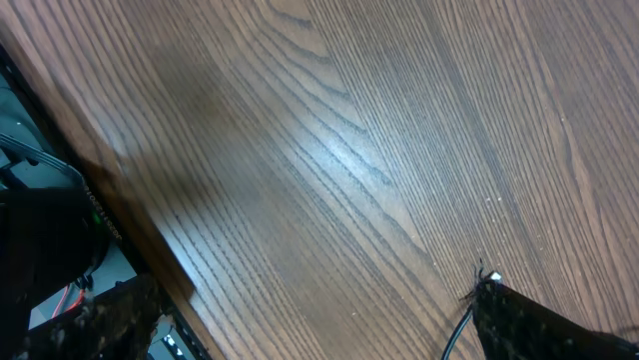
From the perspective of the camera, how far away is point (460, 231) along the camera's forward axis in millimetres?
283

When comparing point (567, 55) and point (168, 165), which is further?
point (567, 55)

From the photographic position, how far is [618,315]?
310 millimetres

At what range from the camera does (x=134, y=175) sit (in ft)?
0.820

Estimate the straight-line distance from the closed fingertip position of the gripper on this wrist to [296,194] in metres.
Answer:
0.172

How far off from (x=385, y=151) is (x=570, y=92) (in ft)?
0.566

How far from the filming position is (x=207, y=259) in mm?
263

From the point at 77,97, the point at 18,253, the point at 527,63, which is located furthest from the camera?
the point at 527,63

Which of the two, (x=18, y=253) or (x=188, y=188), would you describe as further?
(x=188, y=188)

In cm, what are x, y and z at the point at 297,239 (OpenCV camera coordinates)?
(-2.0, 4.9, 26.9)

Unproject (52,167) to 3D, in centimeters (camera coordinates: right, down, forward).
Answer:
(-18.0, -0.9, 21.5)

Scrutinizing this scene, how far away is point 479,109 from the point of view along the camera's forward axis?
0.273 m

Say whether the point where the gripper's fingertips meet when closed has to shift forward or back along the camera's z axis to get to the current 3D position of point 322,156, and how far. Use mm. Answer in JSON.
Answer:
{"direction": "forward", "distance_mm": 168}

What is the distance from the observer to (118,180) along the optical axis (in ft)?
0.817

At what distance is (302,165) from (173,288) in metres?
0.145

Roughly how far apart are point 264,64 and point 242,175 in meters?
0.088

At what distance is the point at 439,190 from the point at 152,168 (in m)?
0.235

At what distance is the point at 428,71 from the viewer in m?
0.264

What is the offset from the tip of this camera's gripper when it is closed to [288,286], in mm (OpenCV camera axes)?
(-26, 55, 177)

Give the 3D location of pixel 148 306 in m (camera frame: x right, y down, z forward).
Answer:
(-0.048, 0.035, 0.091)

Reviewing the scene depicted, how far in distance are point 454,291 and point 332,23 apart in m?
0.250

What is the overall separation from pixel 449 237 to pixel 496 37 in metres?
0.172

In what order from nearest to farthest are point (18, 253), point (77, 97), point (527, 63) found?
point (18, 253) → point (77, 97) → point (527, 63)

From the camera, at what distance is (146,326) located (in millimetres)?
90

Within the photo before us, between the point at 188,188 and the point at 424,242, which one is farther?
the point at 424,242

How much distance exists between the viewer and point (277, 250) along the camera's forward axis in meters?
0.268

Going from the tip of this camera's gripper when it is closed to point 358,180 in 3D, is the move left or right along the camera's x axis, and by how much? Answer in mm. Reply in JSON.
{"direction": "right", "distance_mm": 33}
